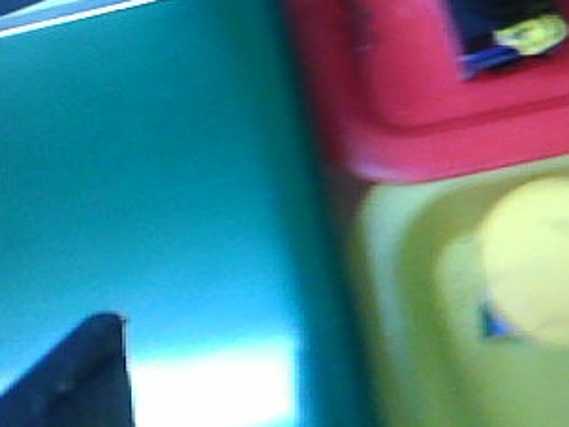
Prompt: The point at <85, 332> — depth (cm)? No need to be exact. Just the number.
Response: 11

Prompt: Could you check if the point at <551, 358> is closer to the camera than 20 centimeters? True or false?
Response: False

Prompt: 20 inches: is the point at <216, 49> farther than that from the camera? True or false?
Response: False

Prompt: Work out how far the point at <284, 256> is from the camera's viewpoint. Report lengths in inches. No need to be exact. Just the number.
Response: 9

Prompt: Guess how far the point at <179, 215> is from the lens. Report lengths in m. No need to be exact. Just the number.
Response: 0.22

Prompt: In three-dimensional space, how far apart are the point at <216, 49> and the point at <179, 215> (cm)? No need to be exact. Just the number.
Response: 4

